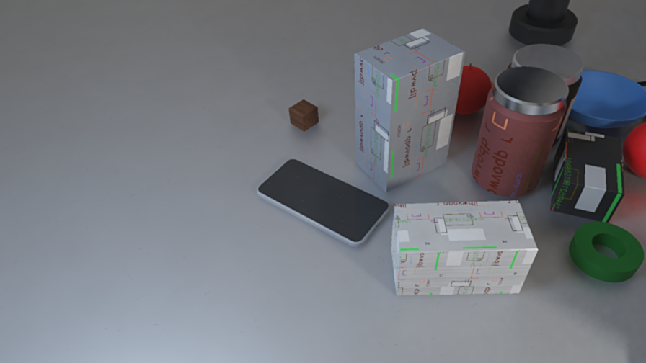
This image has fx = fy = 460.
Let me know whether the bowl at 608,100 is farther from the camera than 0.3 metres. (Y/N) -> Y
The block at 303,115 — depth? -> 0.654 metres
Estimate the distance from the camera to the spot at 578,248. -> 0.480 metres
